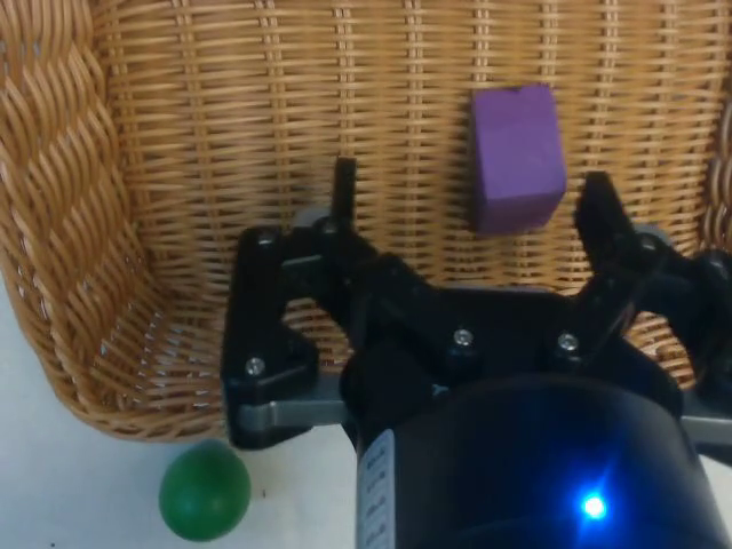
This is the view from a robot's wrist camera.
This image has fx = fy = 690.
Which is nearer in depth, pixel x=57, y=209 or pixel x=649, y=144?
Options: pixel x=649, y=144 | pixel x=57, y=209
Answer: pixel x=57, y=209
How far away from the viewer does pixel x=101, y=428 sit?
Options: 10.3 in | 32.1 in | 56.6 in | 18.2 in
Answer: 10.3 in
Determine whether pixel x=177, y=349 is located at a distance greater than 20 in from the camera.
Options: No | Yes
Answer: No
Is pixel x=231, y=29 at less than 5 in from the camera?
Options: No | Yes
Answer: No
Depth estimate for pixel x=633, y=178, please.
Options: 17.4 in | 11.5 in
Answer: 11.5 in
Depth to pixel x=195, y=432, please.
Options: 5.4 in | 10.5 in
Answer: 10.5 in
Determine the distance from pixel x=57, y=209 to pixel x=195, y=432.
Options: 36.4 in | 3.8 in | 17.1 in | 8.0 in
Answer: 3.8 in
